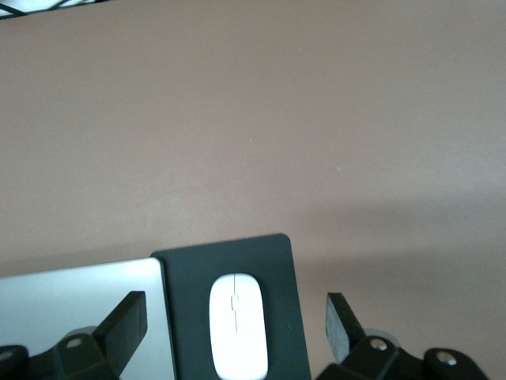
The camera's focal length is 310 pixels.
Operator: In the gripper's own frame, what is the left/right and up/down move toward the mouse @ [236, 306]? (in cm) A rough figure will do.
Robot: The gripper should go 1 cm to the left and 7 cm down.
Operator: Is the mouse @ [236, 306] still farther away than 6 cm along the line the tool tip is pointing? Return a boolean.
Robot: True
